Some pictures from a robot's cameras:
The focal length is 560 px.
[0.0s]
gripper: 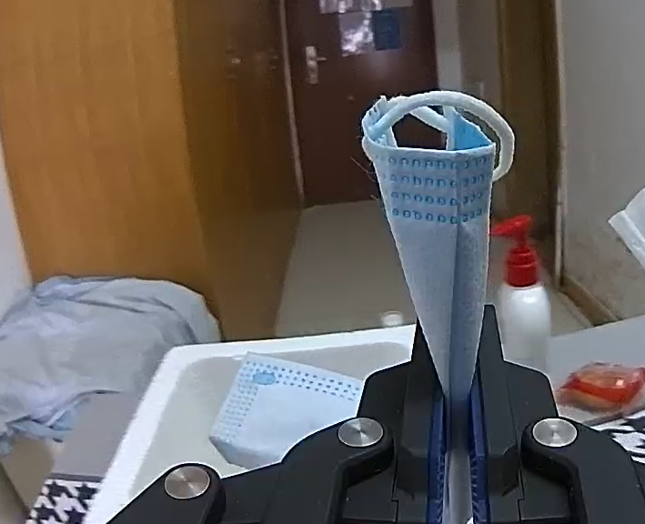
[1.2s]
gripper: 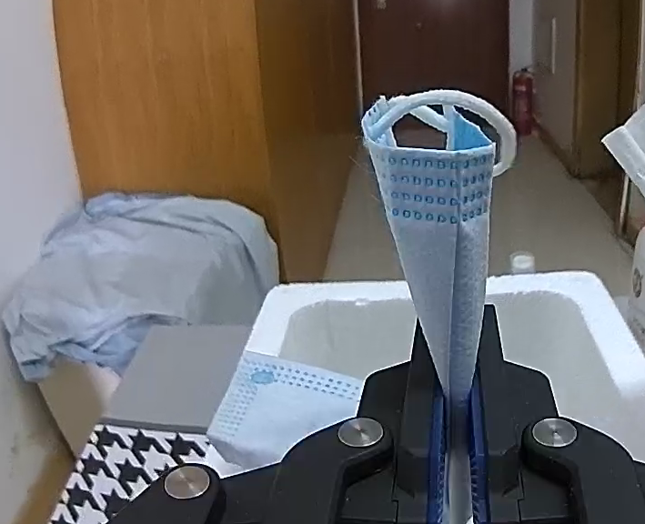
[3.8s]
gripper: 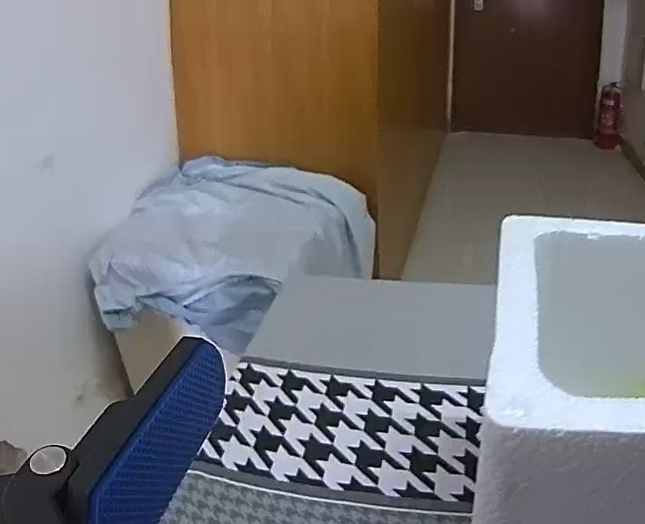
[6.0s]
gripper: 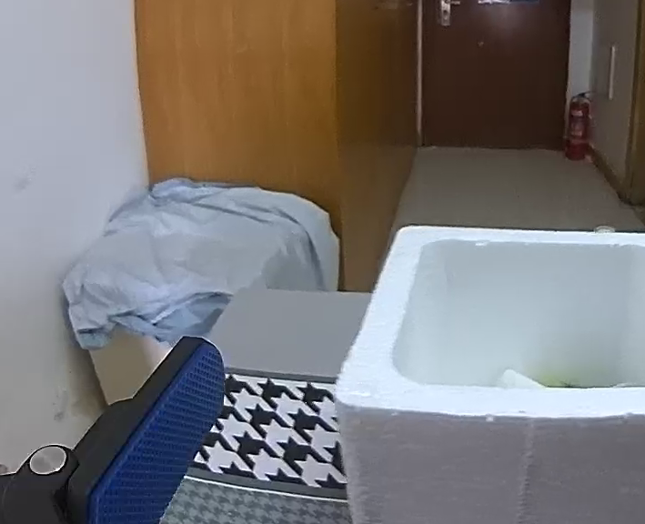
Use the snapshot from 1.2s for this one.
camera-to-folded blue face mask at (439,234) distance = 0.09 m
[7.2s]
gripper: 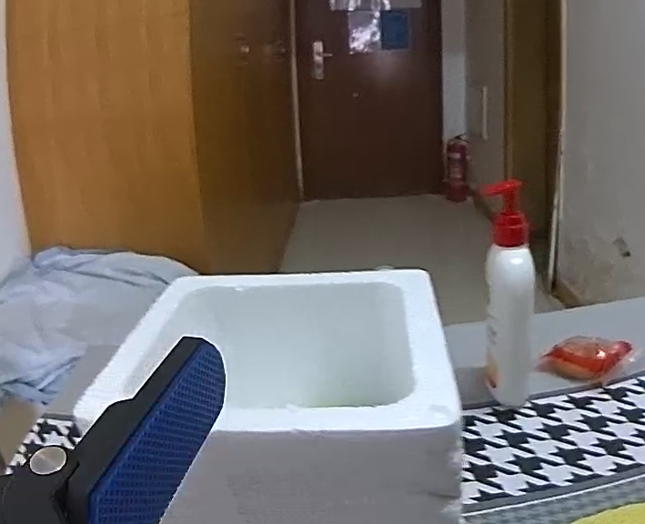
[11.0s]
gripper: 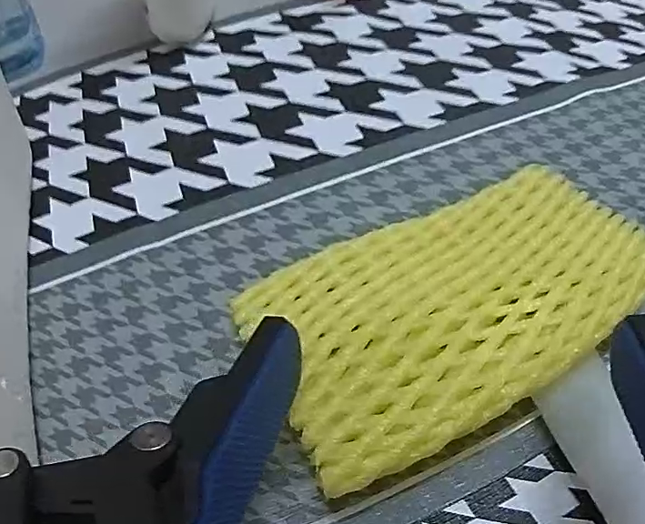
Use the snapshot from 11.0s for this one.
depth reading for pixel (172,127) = 0.22 m
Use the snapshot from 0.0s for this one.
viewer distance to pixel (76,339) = 1.27 m
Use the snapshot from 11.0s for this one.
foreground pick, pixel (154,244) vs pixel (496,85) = pixel (154,244)
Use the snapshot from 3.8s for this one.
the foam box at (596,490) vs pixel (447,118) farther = pixel (447,118)
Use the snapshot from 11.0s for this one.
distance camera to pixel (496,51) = 0.24 m
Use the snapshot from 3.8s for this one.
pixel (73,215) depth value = 1.17 m
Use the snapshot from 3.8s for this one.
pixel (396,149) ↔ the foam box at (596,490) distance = 1.64 m
